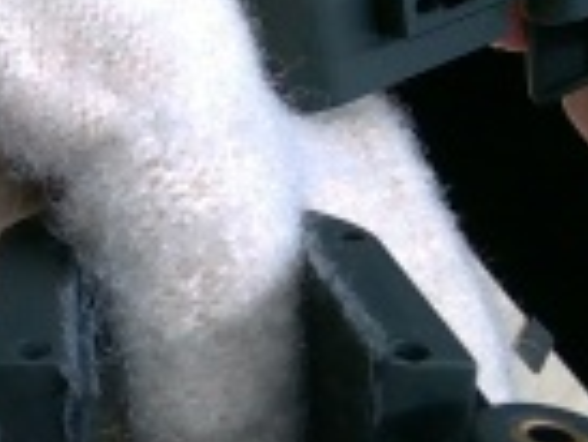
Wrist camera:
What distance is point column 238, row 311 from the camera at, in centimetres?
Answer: Approximately 9.0 centimetres
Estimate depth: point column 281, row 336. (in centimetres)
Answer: Approximately 9.2 centimetres
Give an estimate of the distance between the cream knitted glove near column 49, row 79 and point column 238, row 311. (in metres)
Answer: Approximately 0.028 metres
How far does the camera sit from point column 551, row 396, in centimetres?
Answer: Approximately 58.4 centimetres
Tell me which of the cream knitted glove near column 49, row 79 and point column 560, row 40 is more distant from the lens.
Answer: Point column 560, row 40
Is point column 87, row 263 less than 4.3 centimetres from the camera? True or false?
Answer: False
